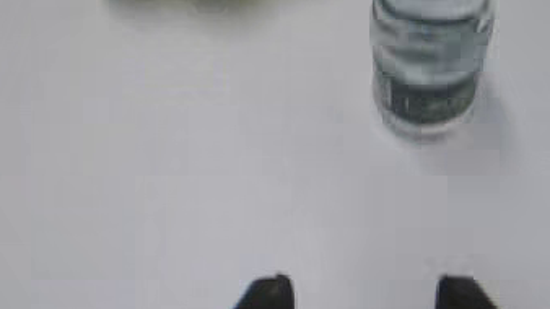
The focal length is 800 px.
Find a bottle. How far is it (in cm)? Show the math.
Pixel: (430, 46)
Edges: (370, 20), (493, 20)
Span in the image = 493 - 370 = 123 px
Real span ≈ 5.6 cm
Distance = focal length · real span / span in the image = 800 · 5.6 / 123 = 36.4 cm
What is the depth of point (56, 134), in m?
0.476
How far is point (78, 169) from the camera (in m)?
0.466
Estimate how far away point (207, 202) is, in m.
0.454
